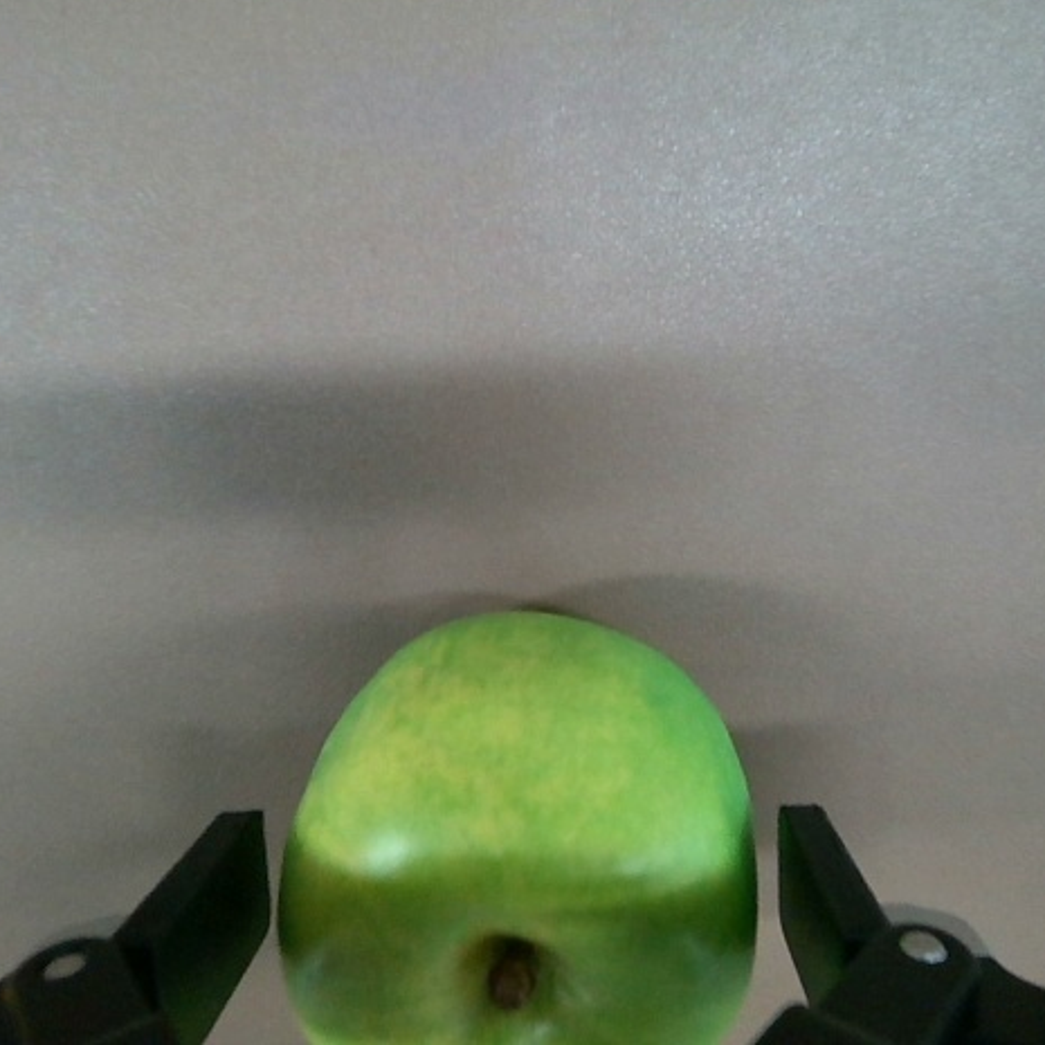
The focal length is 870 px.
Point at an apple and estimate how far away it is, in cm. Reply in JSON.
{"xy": [518, 866], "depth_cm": 11.6}
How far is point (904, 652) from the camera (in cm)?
18.0
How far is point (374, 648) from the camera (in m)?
0.184
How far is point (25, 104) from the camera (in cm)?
16.2
